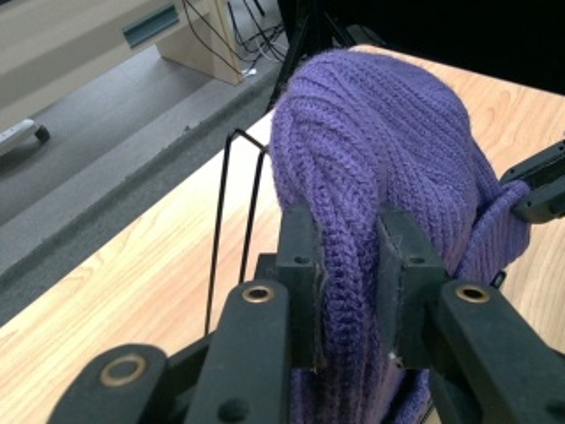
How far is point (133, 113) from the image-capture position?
1603 millimetres

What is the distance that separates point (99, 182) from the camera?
1369 millimetres

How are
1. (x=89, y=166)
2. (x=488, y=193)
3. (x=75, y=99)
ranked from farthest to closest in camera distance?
(x=75, y=99) > (x=89, y=166) > (x=488, y=193)

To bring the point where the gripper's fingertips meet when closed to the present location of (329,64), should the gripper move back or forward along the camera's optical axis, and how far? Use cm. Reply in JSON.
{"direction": "forward", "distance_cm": 2.9}

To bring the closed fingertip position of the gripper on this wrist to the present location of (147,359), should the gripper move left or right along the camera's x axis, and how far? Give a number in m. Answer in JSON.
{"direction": "left", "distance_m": 0.036}

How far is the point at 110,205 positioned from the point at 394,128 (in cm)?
129.8

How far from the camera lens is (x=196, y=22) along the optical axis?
1420mm

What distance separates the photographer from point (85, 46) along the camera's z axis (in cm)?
116.0

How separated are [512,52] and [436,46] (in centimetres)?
26.9

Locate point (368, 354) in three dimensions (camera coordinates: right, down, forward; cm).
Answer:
(2.1, 3.5, 9.3)

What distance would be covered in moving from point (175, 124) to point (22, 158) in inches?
23.92

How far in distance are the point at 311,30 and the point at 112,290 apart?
125.7 centimetres

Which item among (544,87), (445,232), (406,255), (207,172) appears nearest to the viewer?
(406,255)

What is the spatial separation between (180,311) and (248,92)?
1.354 m

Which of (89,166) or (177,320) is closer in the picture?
(177,320)

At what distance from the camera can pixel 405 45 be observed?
4.799 ft

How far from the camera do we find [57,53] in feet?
3.659

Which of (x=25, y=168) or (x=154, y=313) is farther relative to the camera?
(x=25, y=168)

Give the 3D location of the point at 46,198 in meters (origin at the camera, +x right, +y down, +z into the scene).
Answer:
(-0.810, -0.046, 1.361)

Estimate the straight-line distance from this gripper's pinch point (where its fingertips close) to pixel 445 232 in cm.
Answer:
4.3

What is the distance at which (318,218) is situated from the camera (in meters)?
0.097

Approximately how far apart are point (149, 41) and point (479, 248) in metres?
1.364

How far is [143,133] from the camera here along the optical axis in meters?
1.504

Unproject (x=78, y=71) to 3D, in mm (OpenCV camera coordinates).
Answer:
(-608, -420, 1175)

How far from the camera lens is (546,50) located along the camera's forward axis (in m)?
1.117

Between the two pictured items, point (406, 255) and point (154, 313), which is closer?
point (406, 255)

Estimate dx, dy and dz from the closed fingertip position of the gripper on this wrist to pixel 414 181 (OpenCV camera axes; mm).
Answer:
(28, -18, 13)
